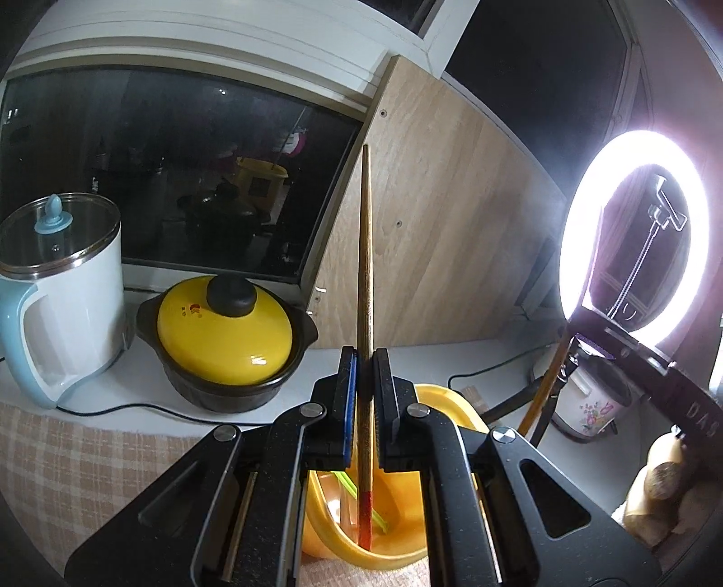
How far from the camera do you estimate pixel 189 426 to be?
0.213 meters

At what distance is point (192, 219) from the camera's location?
0.342 m

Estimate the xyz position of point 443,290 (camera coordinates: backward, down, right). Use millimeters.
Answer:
(-474, 8, 142)

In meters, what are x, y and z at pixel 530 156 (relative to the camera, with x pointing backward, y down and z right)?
(-0.520, -0.306, 0.396)

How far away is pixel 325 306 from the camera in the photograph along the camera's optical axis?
1.222ft

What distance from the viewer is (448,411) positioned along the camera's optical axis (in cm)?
20.7

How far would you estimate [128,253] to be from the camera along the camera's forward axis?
31.4 cm

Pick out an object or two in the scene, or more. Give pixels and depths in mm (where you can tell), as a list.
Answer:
- ring light (633,235)
- white kettle (63,289)
- yellow-lidded pot (226,328): 225 mm
- yellow bin (445,400): 207 mm

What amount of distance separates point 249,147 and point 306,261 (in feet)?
0.699

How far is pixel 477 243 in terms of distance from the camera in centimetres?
45.9

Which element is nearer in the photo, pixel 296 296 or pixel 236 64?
pixel 236 64

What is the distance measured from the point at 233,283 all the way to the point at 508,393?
1.774 ft

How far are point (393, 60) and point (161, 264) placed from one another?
0.435 metres

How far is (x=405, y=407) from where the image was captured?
82 millimetres

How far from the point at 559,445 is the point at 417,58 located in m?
0.717

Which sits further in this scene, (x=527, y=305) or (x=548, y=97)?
(x=527, y=305)

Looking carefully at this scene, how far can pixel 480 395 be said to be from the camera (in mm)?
450

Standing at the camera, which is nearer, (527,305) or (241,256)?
(241,256)
